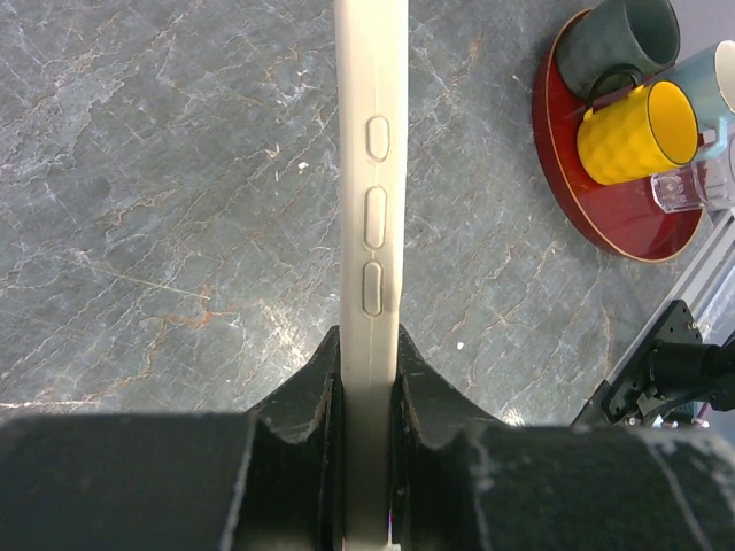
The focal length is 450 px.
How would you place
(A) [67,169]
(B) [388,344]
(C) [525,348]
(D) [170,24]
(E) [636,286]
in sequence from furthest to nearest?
(E) [636,286] → (C) [525,348] → (D) [170,24] → (A) [67,169] → (B) [388,344]

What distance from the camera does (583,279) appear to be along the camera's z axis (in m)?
0.489

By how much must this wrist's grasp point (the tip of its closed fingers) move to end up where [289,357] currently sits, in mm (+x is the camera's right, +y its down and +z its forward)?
(-59, 40, 178)

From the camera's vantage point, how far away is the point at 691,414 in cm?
54.6

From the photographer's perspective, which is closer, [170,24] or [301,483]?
[301,483]

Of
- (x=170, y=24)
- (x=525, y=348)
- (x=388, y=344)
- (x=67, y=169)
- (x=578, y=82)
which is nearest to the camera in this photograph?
(x=388, y=344)

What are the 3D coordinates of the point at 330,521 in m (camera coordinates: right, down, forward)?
(-0.008, 0.042, 0.078)

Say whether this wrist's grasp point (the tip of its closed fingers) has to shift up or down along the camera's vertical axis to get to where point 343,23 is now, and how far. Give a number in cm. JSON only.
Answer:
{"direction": "up", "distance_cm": 6.2}

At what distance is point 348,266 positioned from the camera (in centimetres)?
9.1

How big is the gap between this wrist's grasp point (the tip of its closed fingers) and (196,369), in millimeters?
192

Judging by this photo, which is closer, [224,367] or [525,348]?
[224,367]

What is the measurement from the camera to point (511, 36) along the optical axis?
47.4 cm

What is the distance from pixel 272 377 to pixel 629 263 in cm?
43.9

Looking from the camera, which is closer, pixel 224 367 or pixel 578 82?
pixel 224 367

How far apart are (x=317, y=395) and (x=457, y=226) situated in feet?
1.126

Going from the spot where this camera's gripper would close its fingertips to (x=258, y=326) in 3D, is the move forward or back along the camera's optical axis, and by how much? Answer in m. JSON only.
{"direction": "forward", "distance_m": 0.169}

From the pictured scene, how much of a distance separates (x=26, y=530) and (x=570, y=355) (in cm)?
49.5

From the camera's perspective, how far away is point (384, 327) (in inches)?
3.64

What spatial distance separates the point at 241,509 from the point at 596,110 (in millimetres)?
549

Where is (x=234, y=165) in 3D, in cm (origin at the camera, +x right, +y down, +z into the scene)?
(-10.0, -8.0, 32.2)

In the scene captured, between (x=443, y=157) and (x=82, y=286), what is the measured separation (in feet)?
0.994

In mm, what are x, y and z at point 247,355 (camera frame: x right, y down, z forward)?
(-88, 55, 313)

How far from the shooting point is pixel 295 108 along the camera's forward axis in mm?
349

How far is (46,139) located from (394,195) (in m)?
0.283

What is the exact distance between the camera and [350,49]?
0.077 meters

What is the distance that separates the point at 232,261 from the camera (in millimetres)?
315

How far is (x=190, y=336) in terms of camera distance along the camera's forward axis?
29.7cm
